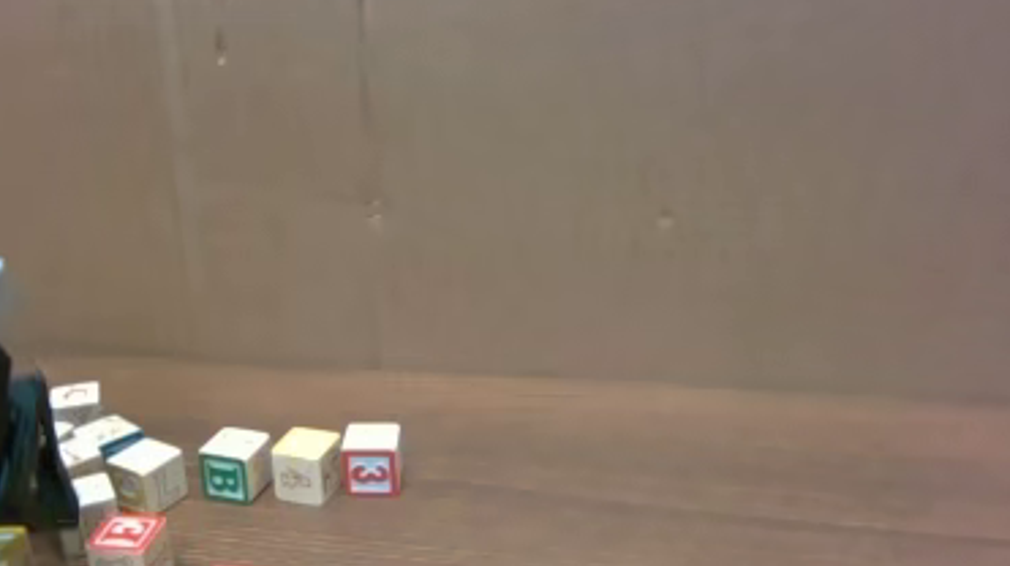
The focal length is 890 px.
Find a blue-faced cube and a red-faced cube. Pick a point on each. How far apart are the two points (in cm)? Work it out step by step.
Blue-faced cube: at (235, 453), depth ≈ 48.5 cm
Red-faced cube: at (374, 439), depth ≈ 48.9 cm
Offset across the image ≈ 7.6 cm
Depth offset = 48.9 - 48.5 = 0.4 cm
Distance = √(offset across the image² + depth offset²) = √(7.6² + 0.4²) = 7.6 cm
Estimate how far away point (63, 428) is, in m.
0.52
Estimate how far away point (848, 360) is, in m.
0.57
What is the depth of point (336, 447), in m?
0.49
